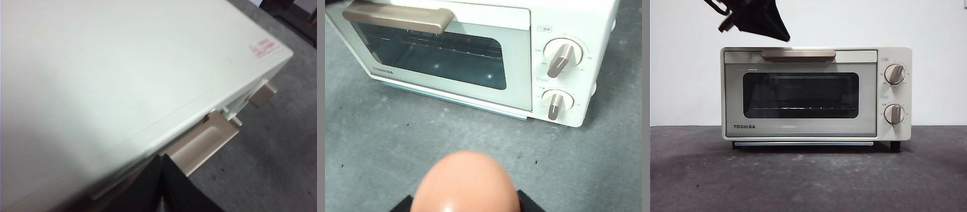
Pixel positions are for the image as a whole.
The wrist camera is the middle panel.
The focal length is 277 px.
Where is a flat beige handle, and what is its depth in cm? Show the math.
Pixel: (400, 17)
Edge pixels: (396, 28), (399, 6)
Span in the image = sqrt((399 - 396)**2 + (28 - 6)**2) = 22 px
Physical span ~ 2.5 cm
Distance = focal length * physical span / span in the image = 277 * 2.5 / 22 = 31.5 cm
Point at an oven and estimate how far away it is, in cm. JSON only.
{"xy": [470, 56], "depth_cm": 47.9}
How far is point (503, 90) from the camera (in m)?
0.367
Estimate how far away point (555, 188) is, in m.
0.358
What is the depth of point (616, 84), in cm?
41.4
